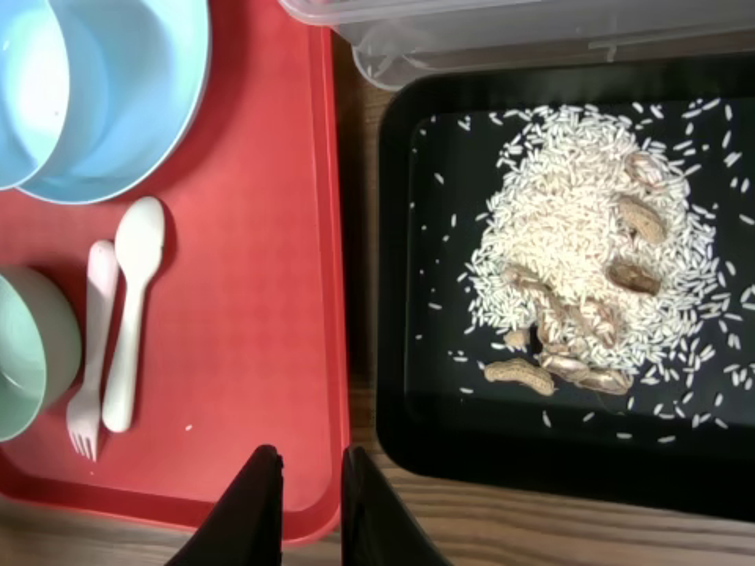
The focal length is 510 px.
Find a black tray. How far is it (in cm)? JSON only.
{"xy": [735, 472], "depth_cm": 23.6}
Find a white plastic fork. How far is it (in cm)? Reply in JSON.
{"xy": [103, 266], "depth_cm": 32.0}
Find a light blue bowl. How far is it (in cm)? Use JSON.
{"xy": [2, 57], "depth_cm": 32.0}
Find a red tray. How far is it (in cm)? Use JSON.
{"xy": [243, 362], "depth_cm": 30.9}
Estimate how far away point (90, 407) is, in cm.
34.4
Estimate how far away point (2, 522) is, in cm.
40.5
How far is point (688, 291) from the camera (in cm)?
23.2
